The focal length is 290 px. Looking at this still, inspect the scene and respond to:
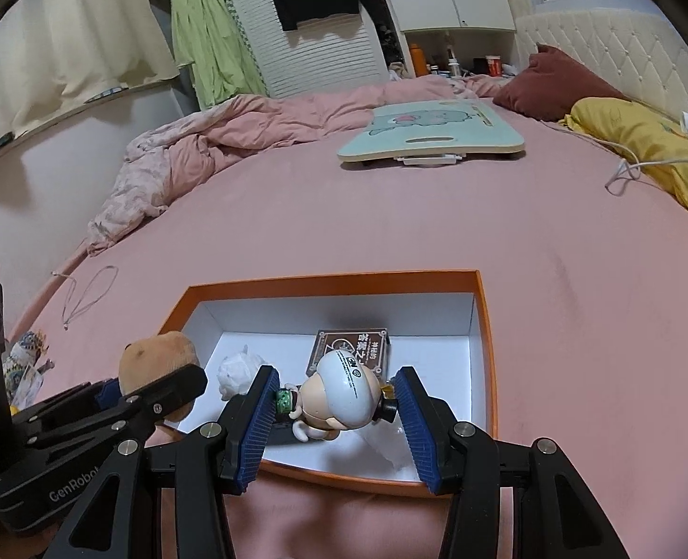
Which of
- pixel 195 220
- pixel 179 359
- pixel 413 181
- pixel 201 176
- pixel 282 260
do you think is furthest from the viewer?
pixel 201 176

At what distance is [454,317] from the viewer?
0.638 feet

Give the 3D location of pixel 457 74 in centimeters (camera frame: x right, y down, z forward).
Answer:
(61.9, -112.0, 119.4)

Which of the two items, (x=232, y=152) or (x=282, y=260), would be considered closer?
(x=282, y=260)

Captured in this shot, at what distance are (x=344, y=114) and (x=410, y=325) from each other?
0.936 m

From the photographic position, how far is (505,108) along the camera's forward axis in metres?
0.763

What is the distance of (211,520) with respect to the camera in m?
0.038

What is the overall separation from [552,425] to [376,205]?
0.346 metres

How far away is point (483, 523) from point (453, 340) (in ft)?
0.576

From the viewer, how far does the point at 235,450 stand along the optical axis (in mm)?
63

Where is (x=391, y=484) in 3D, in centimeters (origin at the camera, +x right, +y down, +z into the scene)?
(1.9, 7.9, 9.2)

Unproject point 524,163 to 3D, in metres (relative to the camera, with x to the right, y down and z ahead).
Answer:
(0.320, -0.211, 0.415)

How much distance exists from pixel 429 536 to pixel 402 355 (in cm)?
13.0

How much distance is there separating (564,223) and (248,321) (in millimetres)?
368

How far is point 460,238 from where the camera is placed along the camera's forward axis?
297 mm

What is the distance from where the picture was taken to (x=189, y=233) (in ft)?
1.774

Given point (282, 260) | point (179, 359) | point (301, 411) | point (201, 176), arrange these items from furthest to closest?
point (201, 176), point (282, 260), point (179, 359), point (301, 411)

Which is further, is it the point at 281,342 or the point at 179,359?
the point at 281,342

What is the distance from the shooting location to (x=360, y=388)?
95 millimetres

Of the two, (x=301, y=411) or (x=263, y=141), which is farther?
(x=263, y=141)

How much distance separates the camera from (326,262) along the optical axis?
327 millimetres

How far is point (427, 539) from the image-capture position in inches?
4.15

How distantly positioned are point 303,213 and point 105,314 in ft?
1.350
